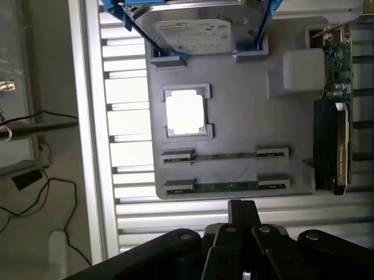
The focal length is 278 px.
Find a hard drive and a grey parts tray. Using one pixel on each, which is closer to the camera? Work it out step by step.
Hard drive: at (200, 27), depth ≈ 22.6 cm
Grey parts tray: at (235, 128), depth ≈ 33.2 cm
Compare the depths: 22.6 < 33.2
Answer: hard drive
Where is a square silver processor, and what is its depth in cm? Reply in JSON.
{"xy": [186, 110], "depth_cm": 32.0}
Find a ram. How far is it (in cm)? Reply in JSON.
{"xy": [225, 183], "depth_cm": 33.3}
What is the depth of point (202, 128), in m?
0.32
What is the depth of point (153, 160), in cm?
33.9
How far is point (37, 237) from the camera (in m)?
1.28
